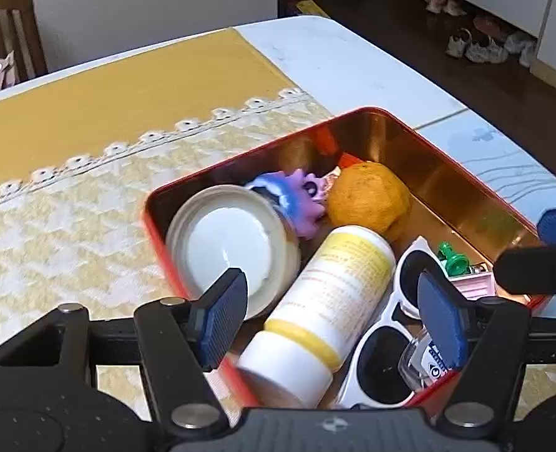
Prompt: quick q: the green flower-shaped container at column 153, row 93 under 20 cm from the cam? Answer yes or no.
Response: green flower-shaped container not visible

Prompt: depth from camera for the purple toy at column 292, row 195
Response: about 27.7 cm

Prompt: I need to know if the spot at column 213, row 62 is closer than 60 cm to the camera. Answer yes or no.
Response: yes

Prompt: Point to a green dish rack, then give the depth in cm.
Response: can't see any green dish rack

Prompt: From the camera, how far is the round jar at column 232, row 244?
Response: about 25.9 cm

